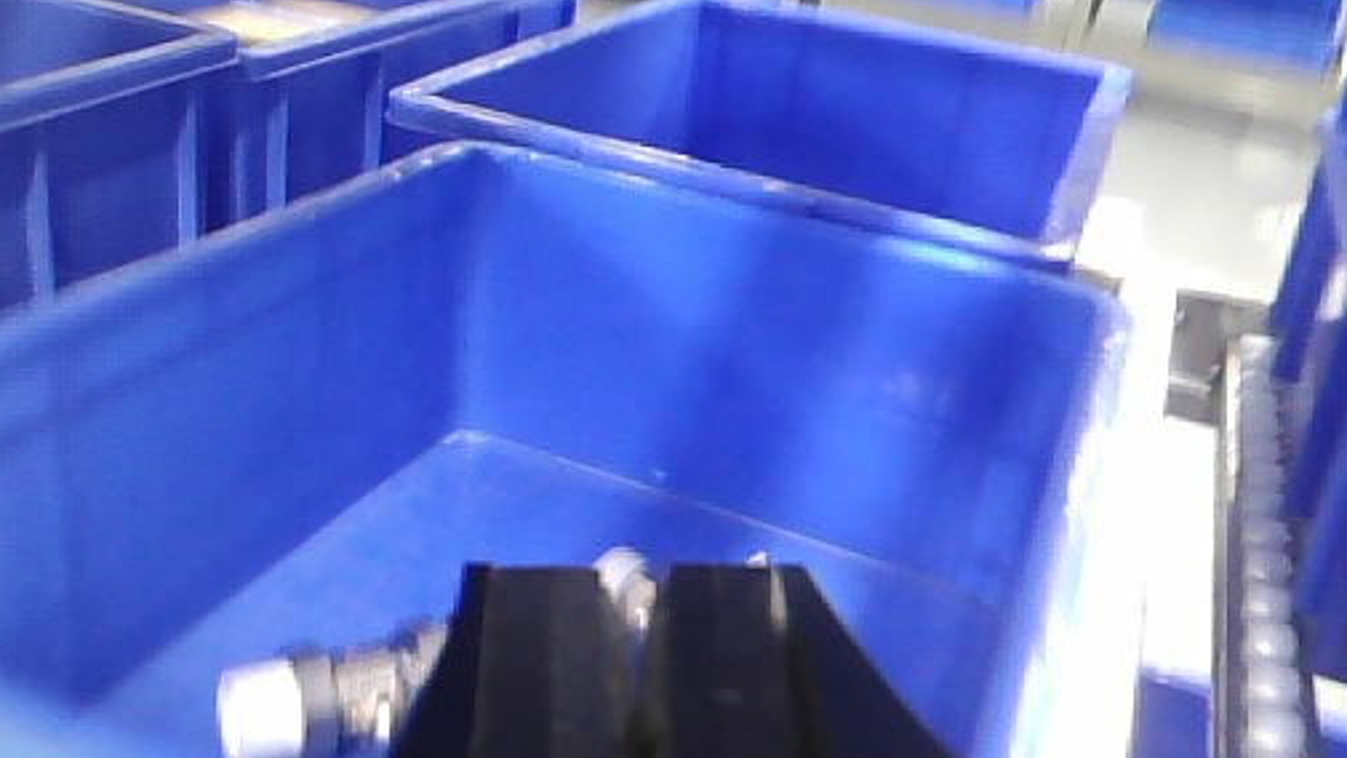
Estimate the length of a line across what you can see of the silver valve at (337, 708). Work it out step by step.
True size ≈ 3.4 cm
Endpoints: (325, 653), (347, 754)
Apparent size = √((347 − 325)² + (754 − 653)²) = 103 px
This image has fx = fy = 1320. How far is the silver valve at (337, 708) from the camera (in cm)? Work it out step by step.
Depth = focal length × true size ÷ apparent size = 1320 × 3.4 ÷ 103 = 43.6 cm
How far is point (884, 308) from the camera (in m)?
0.599
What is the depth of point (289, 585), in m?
0.547
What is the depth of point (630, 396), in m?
0.660
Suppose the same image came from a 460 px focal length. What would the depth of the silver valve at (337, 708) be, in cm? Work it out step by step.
Depth = focal length × true size ÷ apparent size = 460 × 3.4 ÷ 103 = 15.2 cm
